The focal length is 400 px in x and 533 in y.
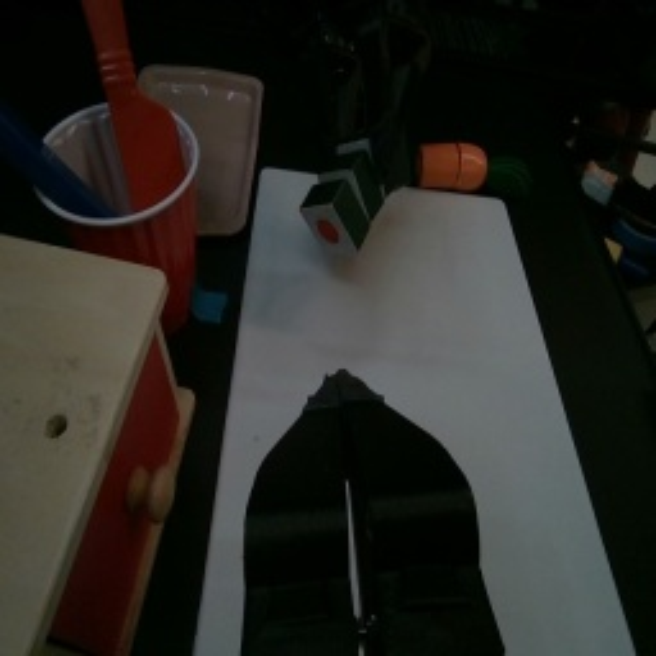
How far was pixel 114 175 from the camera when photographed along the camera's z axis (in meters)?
0.28

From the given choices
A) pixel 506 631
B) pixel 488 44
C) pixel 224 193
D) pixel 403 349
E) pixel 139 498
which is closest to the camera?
pixel 139 498

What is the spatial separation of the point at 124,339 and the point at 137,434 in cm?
4.1

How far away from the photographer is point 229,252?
0.36m

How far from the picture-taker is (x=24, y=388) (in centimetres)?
16.9

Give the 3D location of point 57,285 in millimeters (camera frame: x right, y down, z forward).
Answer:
(-136, -16, 195)

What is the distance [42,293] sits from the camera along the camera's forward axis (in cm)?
19.2

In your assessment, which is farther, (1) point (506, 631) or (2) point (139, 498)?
(1) point (506, 631)

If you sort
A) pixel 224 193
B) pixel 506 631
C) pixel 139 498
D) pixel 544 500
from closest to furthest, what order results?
pixel 139 498 < pixel 506 631 < pixel 544 500 < pixel 224 193

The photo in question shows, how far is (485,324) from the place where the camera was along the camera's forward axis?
33.4 centimetres

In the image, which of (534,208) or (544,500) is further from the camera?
(534,208)

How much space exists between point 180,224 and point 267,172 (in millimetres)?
174

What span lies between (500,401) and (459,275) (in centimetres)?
9.8

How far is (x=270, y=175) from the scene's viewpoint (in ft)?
1.34

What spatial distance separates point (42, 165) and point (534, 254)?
398mm

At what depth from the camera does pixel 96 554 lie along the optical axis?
0.17m

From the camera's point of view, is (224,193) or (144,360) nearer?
(144,360)

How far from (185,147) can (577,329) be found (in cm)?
33.9

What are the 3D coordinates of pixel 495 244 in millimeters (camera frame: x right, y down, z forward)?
(162, -62, 384)

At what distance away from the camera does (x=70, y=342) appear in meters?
0.18

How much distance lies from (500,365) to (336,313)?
13.5cm

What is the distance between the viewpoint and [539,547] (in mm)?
249

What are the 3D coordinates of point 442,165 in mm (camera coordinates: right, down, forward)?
(113, -124, 397)
